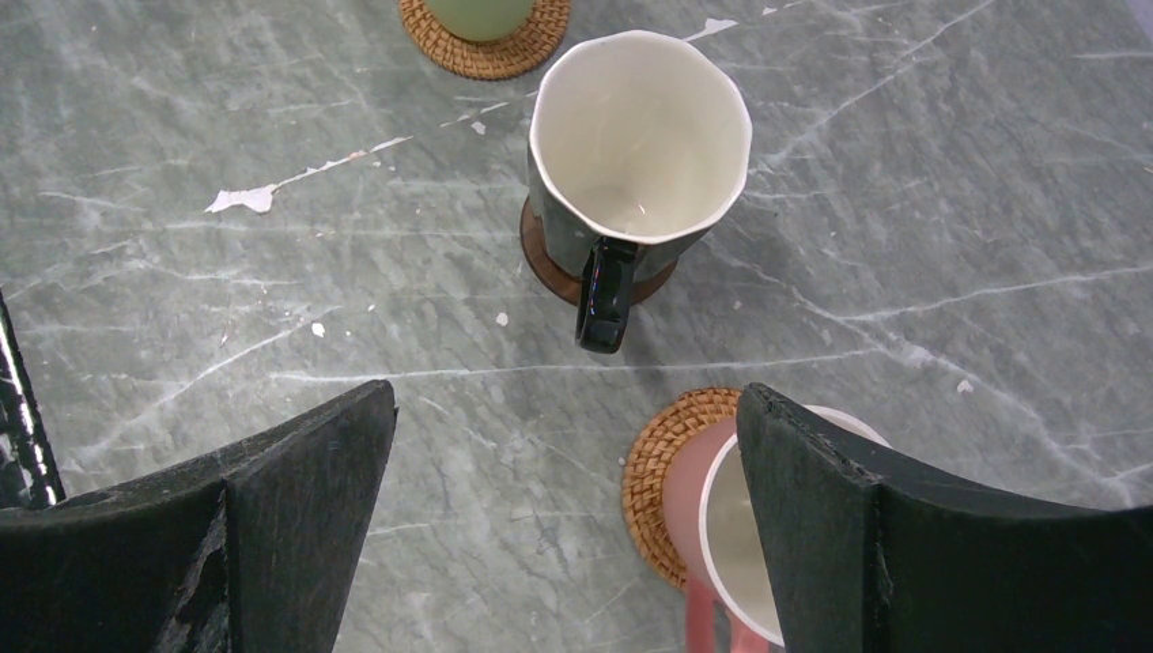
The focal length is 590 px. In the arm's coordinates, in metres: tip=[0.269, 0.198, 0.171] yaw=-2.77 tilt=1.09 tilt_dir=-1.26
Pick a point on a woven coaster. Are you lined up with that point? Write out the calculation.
Woven coaster: pixel (702, 407)
Where the gripper would land if lowered vertically: (544, 428)
Offset right in the picture: about 0.083 m
Offset up in the picture: about 0.010 m
Picture right, in the arm's axes = (cos(yaw), sin(yaw)) = (cos(-2.77), sin(-2.77)) = (-0.932, -0.363)
Picture up, in the arm's axes = (-sin(yaw), cos(yaw)) = (0.363, -0.932)
Move = offset right * picture right + offset up * picture up = 0.083 * (-0.932, -0.363) + 0.010 * (0.363, -0.932) = (-0.074, -0.039) m
Goal = tip + move = (0.269, 0.198) + (-0.074, -0.039) = (0.195, 0.159) m
Distance to move = sqrt((-0.074)^2 + (-0.039)^2) = 0.084 m
Lined up (within 0.02 m)? 0.084 >= 0.02, so no
